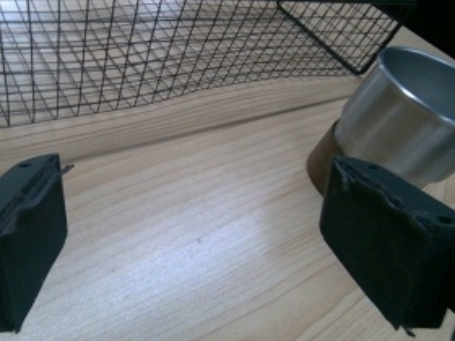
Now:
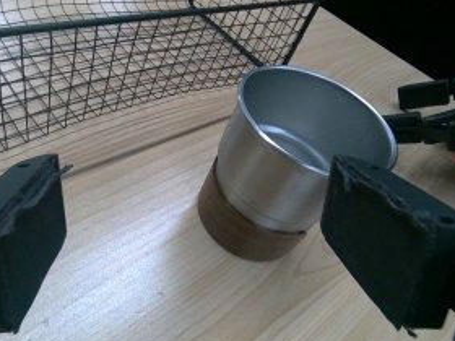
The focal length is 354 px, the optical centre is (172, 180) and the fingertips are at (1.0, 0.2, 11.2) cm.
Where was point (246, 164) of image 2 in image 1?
[381, 119]
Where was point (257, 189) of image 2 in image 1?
[385, 142]
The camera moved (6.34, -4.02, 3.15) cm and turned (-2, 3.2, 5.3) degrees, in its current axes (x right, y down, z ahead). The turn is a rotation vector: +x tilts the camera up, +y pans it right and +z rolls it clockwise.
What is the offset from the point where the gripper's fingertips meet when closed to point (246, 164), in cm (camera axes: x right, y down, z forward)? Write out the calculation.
Match in image 1: (381, 119)
Lens distortion: small
With the camera's turn undone = (381, 119) rotated by (2, -3.2, -5.3) degrees = (350, 90)
Parallax in x = 350 − 246 = 104 px
Pixels from centre = 350 − 172 = 178 px
Depth = (focal length × move right − pixels from centre × move ahead) / parallax = (354 × 6.34 − 178 × 3.15) / 104 = (2244.36 − 560.7) / 104 = 1683.66 / 104 = 16.2 cm
Right of the camera = (x − centre x) × depth / focal length = (246 − 172) × 16.2 / 354 = 3.4 cm
Down from the camera = (y − centre y) × depth / focal length = (164 − 180) × 16.2 / 354 = -0.7 cm
From the fingertips = (right, down, depth) − fingertips = (3.4, -0.7, 16.2) − (1.0, 0.2, 11.2) = (2.4, -0.9, 5.0) cm
Between the fingers? no
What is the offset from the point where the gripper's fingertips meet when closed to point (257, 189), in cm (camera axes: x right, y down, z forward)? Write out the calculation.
Match in image 1: (385, 142)
Lens distortion: small
With the camera's turn undone = (385, 142) rotated by (2, -3.2, -5.3) degrees = (355, 113)
Parallax in x = 355 − 257 = 98 px
Pixels from centre = 355 − 172 = 183 px
Depth = (focal length × move right − pixels from centre × move ahead) / parallax = (354 × 6.34 − 183 × 3.15) / 98 = (2244.36 − 576.45) / 98 = 1667.91 / 98 = 17.0 cm
Right of the camera = (x − centre x) × depth / focal length = (257 − 172) × 17.0 / 354 = 4.1 cm
Down from the camera = (y − centre y) × depth / focal length = (189 − 180) × 17.0 / 354 = 0.4 cm
From the fingertips = (right, down, depth) − fingertips = (4.1, 0.4, 17.0) − (1.0, 0.2, 11.2) = (3.1, 0.2, 5.8) cm
Between the fingers? no
